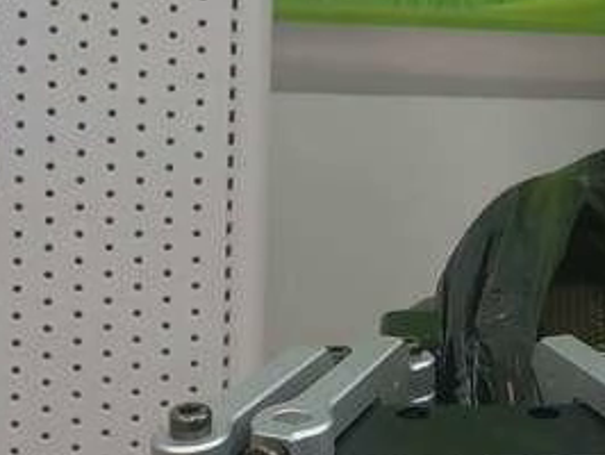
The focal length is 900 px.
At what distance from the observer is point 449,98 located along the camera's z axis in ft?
3.644

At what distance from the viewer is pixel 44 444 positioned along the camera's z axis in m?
0.573

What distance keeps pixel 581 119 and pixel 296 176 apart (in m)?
0.378

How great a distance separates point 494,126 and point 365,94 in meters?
0.173

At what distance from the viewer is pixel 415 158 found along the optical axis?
3.665 ft

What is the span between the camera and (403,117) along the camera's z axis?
1.107m

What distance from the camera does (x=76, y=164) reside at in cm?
55.1

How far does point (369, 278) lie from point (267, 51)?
1.969ft

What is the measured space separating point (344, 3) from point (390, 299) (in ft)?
1.220

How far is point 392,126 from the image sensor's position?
110.8cm

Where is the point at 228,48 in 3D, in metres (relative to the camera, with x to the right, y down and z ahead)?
(-0.045, -0.111, 0.555)

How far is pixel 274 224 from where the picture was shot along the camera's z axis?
1106 mm

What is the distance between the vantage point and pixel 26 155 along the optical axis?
0.547 meters

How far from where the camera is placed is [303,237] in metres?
1.116

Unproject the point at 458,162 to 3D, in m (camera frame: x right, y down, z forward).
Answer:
(0.198, -0.083, 1.124)

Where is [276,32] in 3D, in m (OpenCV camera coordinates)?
(-0.031, -0.235, 1.074)
